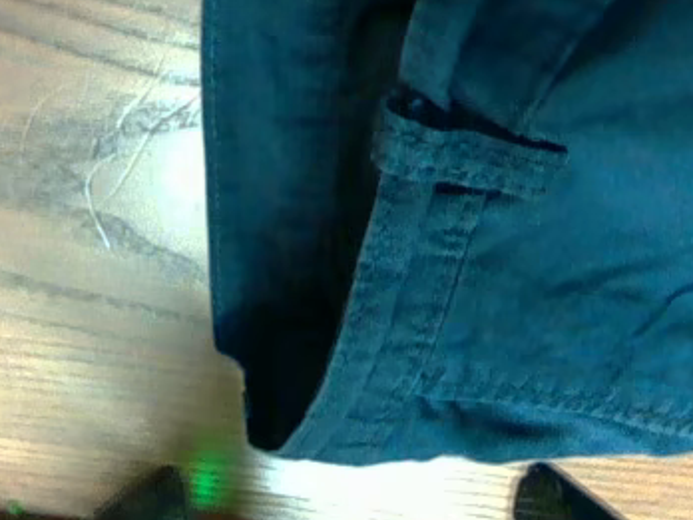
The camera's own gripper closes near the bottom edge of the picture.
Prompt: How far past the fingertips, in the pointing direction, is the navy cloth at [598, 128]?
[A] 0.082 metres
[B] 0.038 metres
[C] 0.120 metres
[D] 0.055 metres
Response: C

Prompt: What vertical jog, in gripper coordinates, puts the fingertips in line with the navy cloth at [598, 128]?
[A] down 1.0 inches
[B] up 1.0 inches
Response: B

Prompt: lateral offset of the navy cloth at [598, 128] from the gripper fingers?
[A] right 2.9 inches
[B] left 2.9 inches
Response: A

